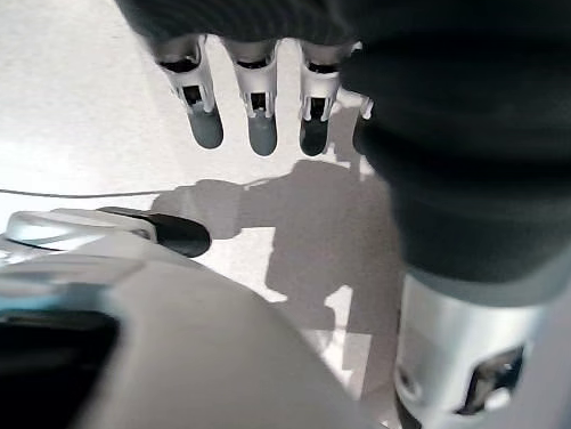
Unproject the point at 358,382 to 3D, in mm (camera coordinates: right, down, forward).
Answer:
(165, 381, 757)

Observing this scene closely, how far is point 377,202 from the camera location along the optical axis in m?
0.78

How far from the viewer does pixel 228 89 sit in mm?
685

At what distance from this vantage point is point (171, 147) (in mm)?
642

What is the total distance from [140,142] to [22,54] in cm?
20.7

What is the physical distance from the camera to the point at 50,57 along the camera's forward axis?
0.58 meters

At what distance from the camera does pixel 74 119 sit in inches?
23.13

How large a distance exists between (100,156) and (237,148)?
0.782 ft

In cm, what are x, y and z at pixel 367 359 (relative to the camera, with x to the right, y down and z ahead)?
(18.6, 33.1, 76.5)

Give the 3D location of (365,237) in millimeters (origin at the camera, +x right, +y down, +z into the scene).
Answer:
(177, 53, 770)

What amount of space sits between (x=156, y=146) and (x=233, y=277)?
280 millimetres

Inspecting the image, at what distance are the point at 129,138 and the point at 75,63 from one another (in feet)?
0.45

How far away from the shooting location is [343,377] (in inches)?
29.43

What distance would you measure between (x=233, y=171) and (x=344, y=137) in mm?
253

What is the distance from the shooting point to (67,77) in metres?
0.59

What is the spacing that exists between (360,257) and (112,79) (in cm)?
58.2

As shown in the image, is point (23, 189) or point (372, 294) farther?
point (372, 294)

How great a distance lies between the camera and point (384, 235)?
78.4 centimetres

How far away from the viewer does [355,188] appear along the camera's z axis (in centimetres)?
76.4
